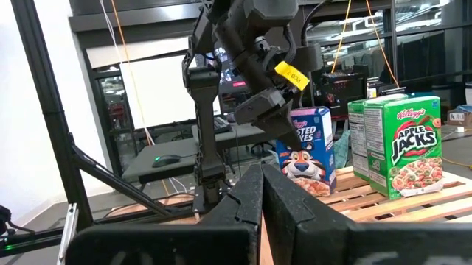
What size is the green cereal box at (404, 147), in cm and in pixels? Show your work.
Physical span ≈ 12.3 cm
Endpoints: (400, 100), (409, 195)
Span in pixels = sqrt((409 - 400)^2 + (195 - 100)^2) = 95 px
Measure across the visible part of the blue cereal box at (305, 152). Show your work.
Physical span ≈ 8.0 cm
Endpoints: (278, 155), (333, 150)
Span in pixels = sqrt((333 - 278)^2 + (155 - 150)^2) = 55 px
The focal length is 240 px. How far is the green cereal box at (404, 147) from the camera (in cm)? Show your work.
Depth = focal length * physical span / span in pixels = 240 * 12.3 / 95 = 31.1 cm
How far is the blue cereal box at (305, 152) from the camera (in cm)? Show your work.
Depth = focal length * physical span / span in pixels = 240 * 8.0 / 55 = 34.9 cm
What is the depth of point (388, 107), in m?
0.288
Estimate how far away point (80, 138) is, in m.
3.168
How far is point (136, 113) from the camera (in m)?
3.521
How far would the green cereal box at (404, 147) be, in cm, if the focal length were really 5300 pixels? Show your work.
Depth = focal length * physical span / span in pixels = 5300 * 12.3 / 95 = 686.2 cm
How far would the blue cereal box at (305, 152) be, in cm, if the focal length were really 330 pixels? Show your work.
Depth = focal length * physical span / span in pixels = 330 * 8.0 / 55 = 48.0 cm
